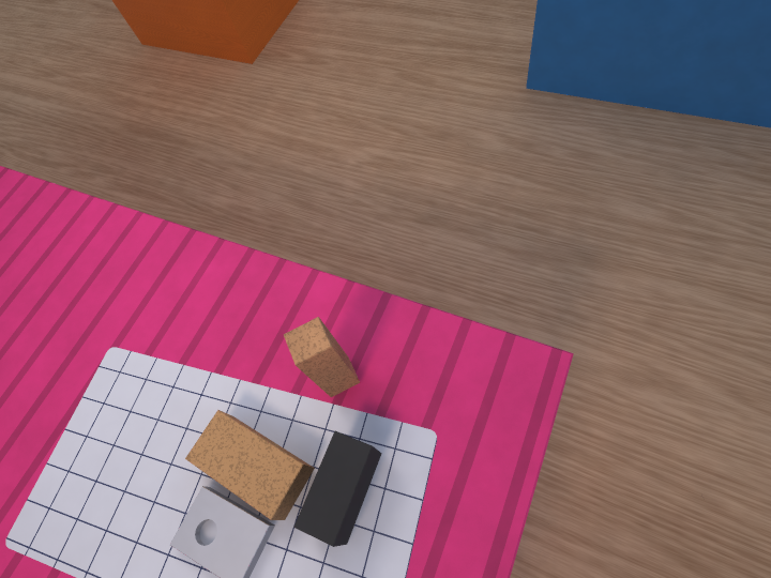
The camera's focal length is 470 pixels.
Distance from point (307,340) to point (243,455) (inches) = 5 in
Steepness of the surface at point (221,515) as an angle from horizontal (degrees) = 0°
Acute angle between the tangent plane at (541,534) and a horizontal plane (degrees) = 0°
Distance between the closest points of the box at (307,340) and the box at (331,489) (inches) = 2 in
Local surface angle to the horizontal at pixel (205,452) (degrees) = 0°
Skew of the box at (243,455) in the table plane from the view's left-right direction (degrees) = 30°
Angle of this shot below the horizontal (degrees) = 62°
